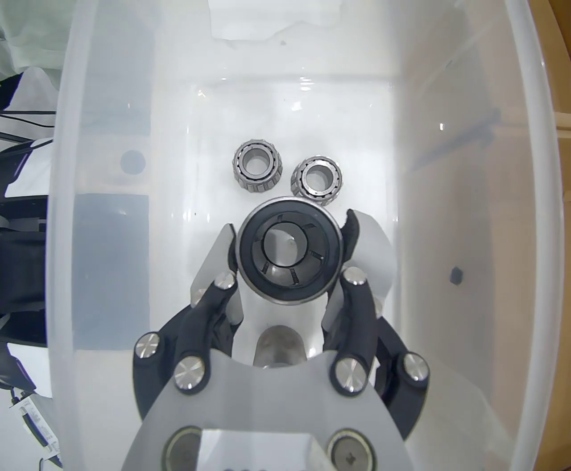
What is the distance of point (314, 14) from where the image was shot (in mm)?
173

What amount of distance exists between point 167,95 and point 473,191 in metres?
0.23

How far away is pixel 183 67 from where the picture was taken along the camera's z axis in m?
0.16

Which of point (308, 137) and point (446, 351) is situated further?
point (308, 137)

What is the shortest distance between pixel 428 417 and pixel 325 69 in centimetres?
26.3

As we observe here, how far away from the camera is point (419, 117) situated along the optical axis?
5.71 inches

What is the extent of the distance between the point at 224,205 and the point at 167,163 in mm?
58

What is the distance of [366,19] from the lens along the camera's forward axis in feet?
0.40

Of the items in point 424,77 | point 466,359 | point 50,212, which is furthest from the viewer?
point 424,77

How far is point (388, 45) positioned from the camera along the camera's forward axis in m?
0.14

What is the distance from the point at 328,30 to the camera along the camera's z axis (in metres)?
0.13

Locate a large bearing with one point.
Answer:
[289,264]

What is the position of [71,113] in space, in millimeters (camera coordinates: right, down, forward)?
(-80, -44, 76)

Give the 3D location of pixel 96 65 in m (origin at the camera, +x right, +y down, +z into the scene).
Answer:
(-0.079, -0.070, 0.084)

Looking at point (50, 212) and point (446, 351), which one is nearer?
point (50, 212)

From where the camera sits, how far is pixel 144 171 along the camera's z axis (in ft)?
0.54

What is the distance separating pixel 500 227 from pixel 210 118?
199 mm

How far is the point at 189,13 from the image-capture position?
116 mm
